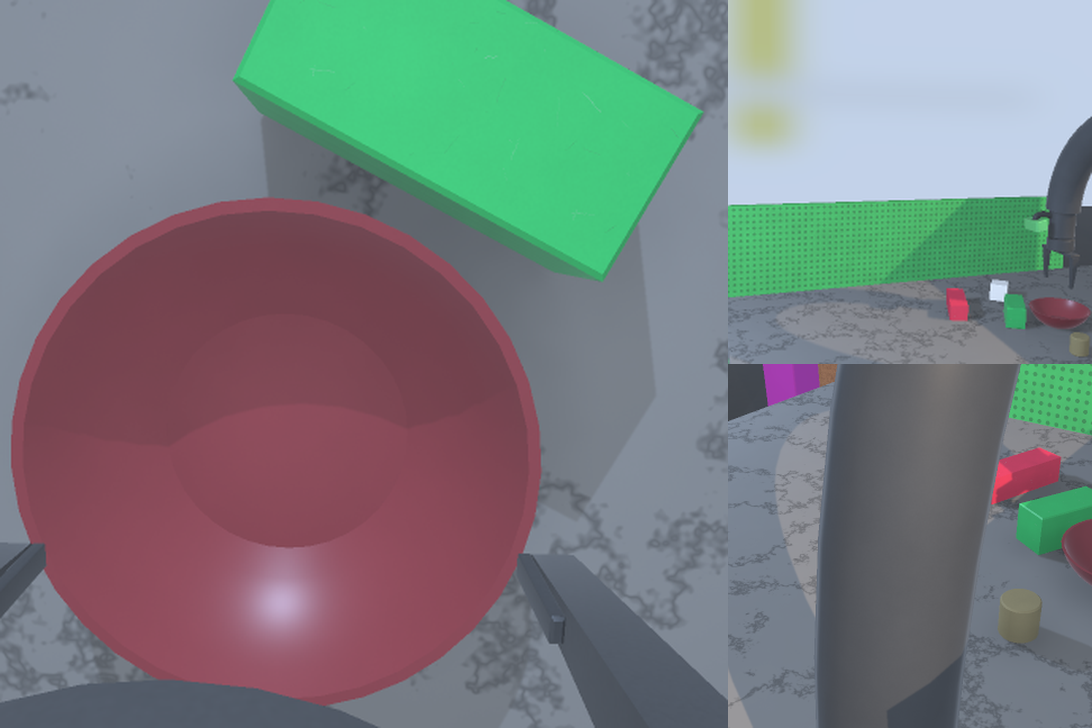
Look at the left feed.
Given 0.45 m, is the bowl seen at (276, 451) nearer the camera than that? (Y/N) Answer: Y
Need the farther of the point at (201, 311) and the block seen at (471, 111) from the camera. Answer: Looks like the point at (201, 311).
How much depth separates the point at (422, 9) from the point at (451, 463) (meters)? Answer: The point at (451, 463) sits 0.050 m further back.
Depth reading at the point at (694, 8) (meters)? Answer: About 0.195 m.
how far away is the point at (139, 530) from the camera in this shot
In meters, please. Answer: Its depth is about 0.204 m.
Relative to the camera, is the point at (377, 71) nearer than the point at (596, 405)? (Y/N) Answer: Y
